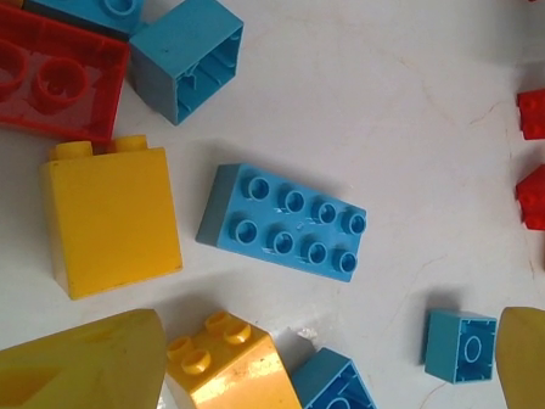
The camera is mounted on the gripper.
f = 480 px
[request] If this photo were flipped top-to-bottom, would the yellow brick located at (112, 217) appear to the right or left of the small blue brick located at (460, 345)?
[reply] Left.
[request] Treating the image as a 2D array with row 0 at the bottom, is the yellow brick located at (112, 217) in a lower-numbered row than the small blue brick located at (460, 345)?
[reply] No.
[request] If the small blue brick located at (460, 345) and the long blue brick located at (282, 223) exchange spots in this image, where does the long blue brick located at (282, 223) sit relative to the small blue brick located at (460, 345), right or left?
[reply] Right.
